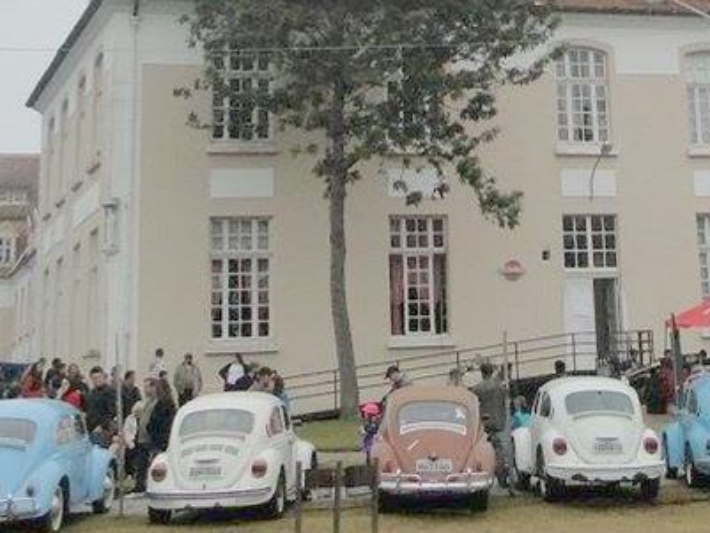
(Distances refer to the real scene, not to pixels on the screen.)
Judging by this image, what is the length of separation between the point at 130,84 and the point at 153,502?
13858 mm

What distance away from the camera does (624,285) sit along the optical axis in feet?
95.5

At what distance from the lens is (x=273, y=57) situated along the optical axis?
25165 millimetres

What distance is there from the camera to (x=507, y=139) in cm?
2927

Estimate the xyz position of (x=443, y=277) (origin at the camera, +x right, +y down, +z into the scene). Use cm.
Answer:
(192, 23, 2888)

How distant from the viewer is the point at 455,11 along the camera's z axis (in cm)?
2467

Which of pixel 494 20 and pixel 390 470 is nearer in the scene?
pixel 390 470

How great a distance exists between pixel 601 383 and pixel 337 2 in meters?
10.4

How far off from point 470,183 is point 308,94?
3.43 m

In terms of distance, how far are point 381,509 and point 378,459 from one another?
1.38 m

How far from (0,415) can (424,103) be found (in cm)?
1124

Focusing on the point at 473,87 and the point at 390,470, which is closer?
the point at 390,470

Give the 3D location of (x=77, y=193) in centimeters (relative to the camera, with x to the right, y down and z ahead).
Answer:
(-640, -174, 3287)

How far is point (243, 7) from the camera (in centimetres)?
2432

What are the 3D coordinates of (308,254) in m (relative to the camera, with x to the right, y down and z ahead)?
(-0.90, -0.27, 28.34)

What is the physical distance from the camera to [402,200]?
2874 centimetres

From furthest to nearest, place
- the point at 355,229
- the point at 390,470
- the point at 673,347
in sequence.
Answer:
the point at 355,229 > the point at 673,347 > the point at 390,470

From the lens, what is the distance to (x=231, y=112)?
2877 cm

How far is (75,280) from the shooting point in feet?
108

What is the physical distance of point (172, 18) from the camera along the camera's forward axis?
93.8 feet

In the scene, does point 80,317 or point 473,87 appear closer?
point 473,87

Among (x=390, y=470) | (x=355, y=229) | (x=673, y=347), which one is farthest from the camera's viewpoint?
(x=355, y=229)

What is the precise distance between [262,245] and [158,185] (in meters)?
2.42
